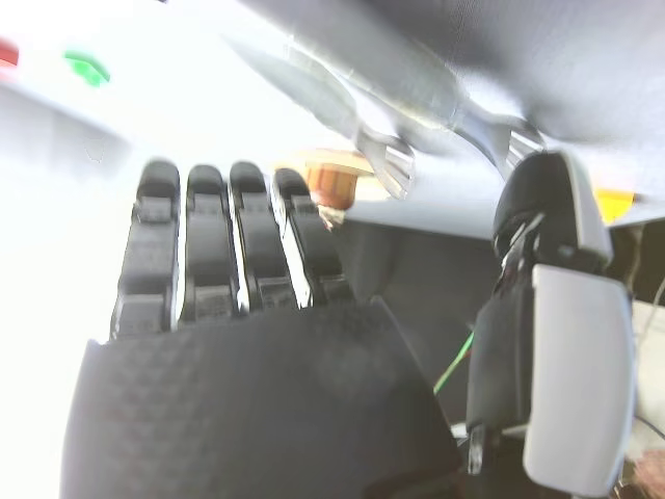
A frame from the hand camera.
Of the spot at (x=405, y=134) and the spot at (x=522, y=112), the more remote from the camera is the spot at (x=405, y=134).
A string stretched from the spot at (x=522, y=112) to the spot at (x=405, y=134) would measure 9 cm.
